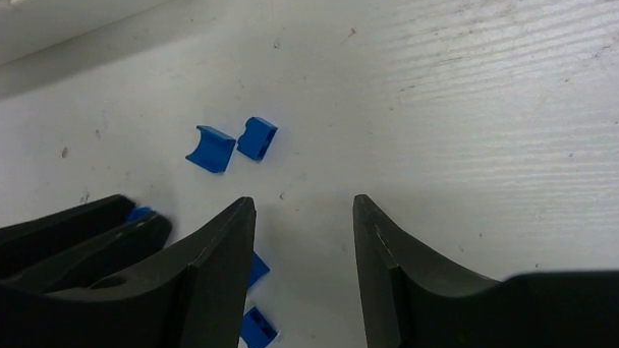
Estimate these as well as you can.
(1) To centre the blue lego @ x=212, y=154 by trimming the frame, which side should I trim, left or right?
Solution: right
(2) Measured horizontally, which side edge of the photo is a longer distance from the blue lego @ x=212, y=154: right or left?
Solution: right
